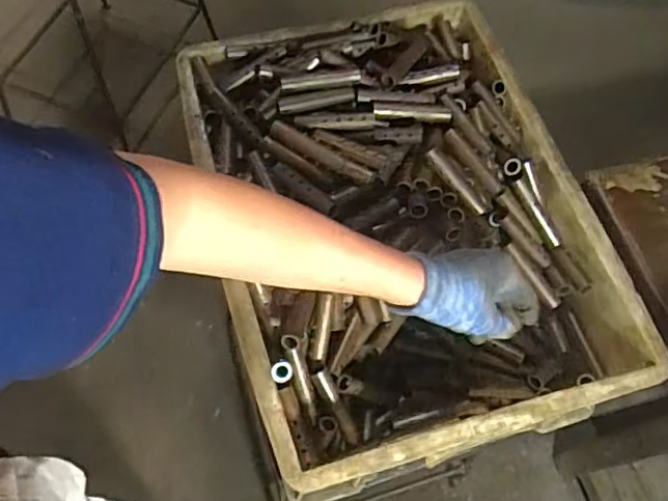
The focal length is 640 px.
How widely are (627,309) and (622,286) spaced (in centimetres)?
2.0

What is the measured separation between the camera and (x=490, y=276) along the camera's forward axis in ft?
1.63

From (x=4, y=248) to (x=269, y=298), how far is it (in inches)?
14.09

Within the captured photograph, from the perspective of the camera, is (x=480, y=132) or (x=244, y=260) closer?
(x=244, y=260)

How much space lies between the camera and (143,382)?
136.4 cm

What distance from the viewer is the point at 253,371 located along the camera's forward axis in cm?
52.6

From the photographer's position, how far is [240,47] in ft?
2.20

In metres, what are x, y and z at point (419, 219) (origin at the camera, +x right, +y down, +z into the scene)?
(0.081, -0.030, 0.605)

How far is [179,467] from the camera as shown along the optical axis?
4.226 ft

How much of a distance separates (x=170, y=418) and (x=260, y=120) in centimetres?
90.5

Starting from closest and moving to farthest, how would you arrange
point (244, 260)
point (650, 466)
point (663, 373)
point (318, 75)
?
point (244, 260), point (663, 373), point (318, 75), point (650, 466)

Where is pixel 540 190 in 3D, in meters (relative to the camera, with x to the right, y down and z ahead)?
(0.208, -0.060, 0.638)

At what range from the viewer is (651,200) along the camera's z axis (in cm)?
112.7

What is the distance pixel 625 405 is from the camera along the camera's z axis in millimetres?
1332

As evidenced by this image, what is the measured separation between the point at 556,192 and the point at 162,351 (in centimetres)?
100.3

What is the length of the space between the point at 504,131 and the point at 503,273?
212 mm

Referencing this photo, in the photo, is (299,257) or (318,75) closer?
(299,257)

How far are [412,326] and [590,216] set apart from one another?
0.21 meters

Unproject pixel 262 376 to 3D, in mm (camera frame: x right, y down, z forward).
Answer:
(-58, 103, 525)

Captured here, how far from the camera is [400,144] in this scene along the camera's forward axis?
1.972 feet

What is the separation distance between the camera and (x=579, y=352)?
2.076 ft

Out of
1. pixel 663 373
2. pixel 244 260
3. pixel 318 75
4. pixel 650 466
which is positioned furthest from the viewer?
pixel 650 466

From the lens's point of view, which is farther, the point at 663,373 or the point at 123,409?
the point at 123,409
